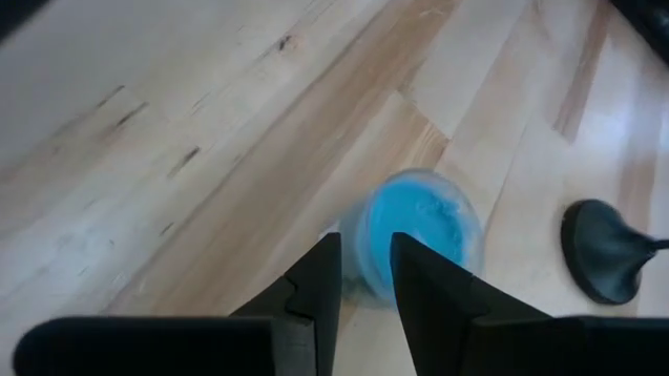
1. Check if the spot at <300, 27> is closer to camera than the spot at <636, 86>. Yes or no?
yes
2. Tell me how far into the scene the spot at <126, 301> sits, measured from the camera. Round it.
11 cm from the camera.
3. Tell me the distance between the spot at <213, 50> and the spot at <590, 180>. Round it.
~26 cm
